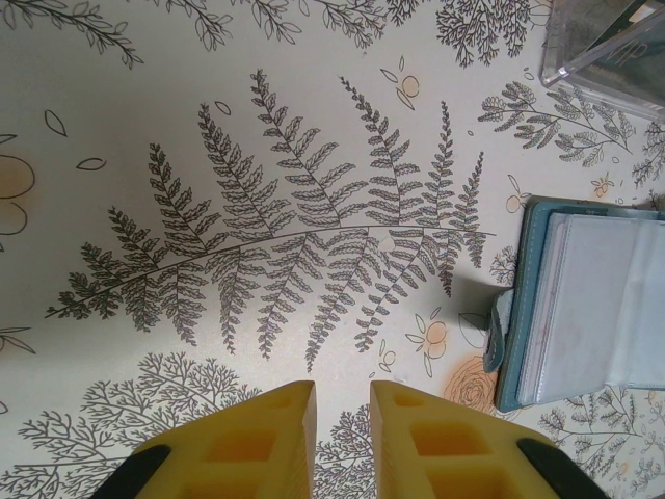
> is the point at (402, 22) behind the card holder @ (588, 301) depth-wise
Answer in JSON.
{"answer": false}
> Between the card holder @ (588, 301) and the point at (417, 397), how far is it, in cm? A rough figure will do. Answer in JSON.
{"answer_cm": 17}
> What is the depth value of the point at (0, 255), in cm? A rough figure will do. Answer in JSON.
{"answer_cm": 10}
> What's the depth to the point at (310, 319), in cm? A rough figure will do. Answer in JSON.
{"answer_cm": 15}
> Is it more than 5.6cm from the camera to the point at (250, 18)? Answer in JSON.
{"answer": true}
